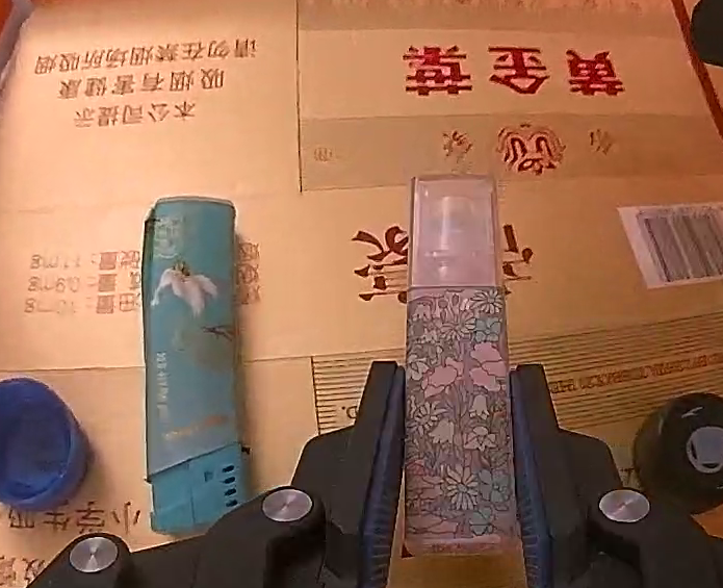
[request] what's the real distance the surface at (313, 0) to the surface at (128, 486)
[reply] They're about 16.1 cm apart.
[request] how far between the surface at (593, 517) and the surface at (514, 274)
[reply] That's roughly 9.8 cm.
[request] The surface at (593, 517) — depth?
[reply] It's about 7.7 cm away.
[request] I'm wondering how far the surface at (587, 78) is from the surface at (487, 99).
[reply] I'd say 3.9 cm.
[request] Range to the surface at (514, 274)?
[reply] Approximately 16.7 cm.
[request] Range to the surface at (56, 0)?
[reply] The depth is 19.8 cm.
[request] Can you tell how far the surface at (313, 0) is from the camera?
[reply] Estimated at 20.2 cm.
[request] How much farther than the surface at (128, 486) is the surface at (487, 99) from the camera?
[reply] Just about 5.2 cm.
